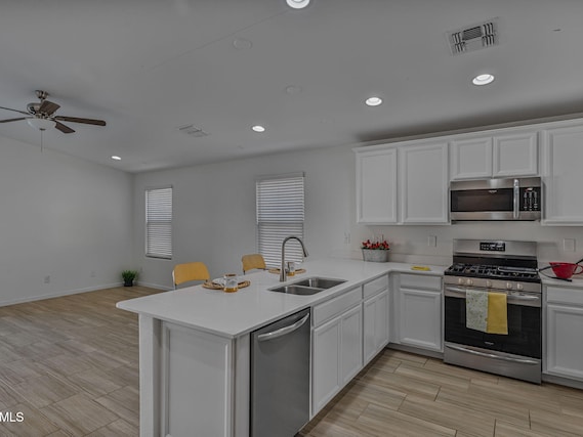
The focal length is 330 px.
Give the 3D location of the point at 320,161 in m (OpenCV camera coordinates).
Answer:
(0.42, -0.86, 4.98)

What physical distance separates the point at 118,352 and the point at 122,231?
4451mm

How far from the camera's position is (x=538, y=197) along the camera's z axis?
3.29m

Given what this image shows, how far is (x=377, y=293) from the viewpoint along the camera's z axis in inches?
135

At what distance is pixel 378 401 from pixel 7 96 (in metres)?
5.26

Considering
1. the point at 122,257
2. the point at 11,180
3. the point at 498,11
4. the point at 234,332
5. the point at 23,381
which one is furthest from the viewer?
the point at 122,257

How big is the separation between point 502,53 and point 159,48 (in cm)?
271

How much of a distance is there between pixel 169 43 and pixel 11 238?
525 cm

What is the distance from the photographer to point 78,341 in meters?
3.98

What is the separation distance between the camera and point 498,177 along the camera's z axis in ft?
11.4

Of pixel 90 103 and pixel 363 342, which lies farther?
pixel 90 103

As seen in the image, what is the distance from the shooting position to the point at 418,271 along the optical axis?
11.9 feet

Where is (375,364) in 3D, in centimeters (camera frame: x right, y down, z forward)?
(86, 151, 346)

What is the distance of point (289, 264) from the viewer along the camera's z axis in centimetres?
325

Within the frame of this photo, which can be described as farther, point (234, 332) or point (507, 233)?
point (507, 233)

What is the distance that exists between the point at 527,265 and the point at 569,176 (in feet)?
3.14

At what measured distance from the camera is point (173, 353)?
1961mm

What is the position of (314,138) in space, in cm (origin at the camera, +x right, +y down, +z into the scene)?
(30, -110, 459)

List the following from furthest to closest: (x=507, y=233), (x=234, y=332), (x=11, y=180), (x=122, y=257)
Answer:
(x=122, y=257)
(x=11, y=180)
(x=507, y=233)
(x=234, y=332)

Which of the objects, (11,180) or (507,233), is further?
(11,180)

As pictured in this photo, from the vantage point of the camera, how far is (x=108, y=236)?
7.18 m

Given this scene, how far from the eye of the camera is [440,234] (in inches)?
163

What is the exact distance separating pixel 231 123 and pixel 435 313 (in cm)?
328
